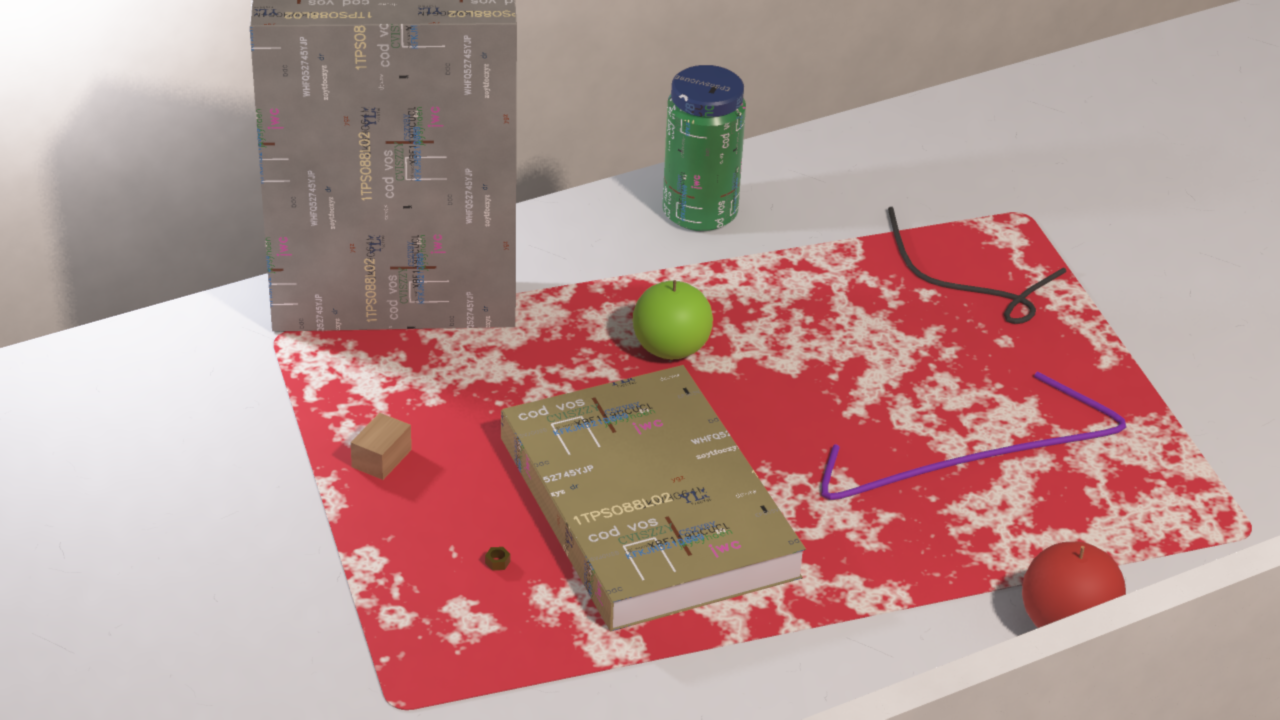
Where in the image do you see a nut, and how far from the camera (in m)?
(497,554), 1.858 m

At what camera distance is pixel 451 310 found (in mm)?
2051

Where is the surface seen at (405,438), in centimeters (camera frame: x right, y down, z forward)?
(-17.8, 5.9, 193.2)

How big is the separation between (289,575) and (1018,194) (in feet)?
2.52

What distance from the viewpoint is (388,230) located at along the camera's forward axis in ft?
6.55

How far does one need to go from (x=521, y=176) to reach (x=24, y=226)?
485mm

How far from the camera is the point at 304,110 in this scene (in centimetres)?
191.8

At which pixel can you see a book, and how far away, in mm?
(650, 497), 1872 mm

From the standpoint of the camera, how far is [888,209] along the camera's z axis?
2.20 meters

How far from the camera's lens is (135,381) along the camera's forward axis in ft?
6.57

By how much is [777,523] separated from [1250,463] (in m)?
0.39

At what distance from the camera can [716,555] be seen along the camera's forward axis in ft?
6.00

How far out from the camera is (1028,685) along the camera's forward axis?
1.42m

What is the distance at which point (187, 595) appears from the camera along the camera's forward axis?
182.2 cm

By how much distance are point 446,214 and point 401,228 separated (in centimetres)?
3.8

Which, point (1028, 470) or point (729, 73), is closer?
point (1028, 470)

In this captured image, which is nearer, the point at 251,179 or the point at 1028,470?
the point at 1028,470

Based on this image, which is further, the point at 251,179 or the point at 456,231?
the point at 251,179

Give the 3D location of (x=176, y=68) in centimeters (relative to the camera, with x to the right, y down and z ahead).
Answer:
(-39.5, -24.8, 217.3)
